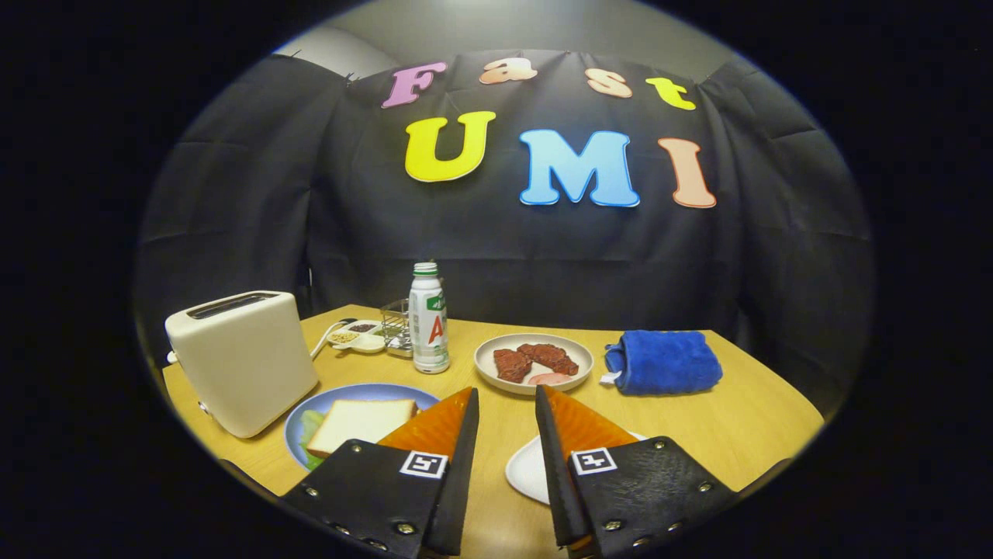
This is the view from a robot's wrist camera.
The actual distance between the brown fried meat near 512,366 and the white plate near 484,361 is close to 0.06 metres.
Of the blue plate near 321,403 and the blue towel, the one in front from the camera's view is the blue plate.
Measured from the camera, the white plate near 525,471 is 0.19 metres away.
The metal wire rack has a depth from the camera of 0.49 metres.
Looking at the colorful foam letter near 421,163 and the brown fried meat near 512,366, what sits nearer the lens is the brown fried meat.
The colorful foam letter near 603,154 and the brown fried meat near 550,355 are 0.70 metres apart.
